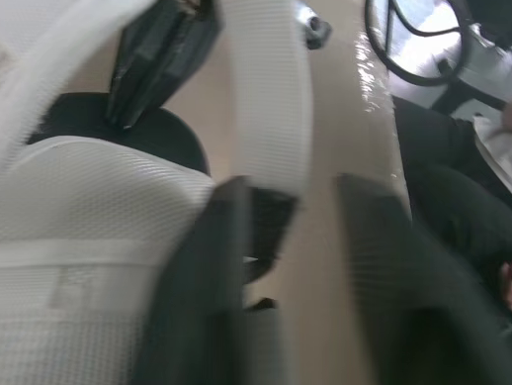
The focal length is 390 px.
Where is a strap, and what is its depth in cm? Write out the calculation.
Position in the image: (261, 63)
Endpoints: (231, 69), (307, 61)
Size in the image = sqrt((307 - 231)**2 + (69 - 61)**2) = 76 px
Physical size ~ 1.9 cm
Depth = focal length * physical size / size in the image = 390 * 1.9 / 76 = 9.8 cm
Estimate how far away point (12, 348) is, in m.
0.072
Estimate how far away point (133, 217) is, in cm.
9.8
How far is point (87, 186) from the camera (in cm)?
9.9
